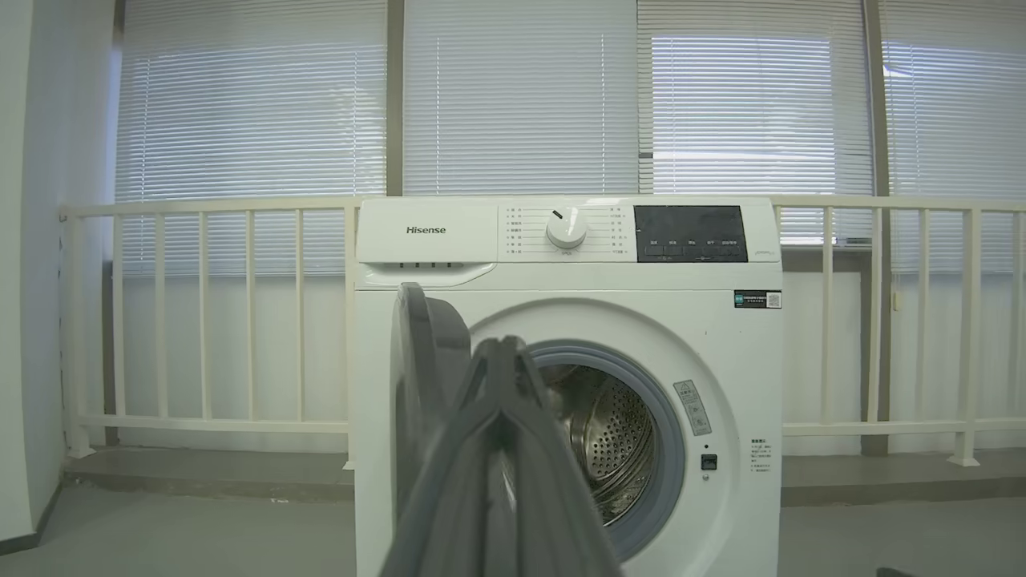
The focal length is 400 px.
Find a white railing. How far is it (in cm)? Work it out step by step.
Location: (199, 320)
Endpoints: (210, 200), (218, 430)
Span in the image = √((218 - 210)² + (430 - 200)²) = 230 px
Real span ≈ 73.6 cm
Distance = focal length × real span / span in the image = 400 × 73.6 / 230 = 128.0 cm
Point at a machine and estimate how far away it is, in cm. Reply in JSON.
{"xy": [561, 241], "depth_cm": 51.9}
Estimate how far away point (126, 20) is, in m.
1.328
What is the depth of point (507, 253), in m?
0.524
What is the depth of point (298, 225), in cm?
120.4
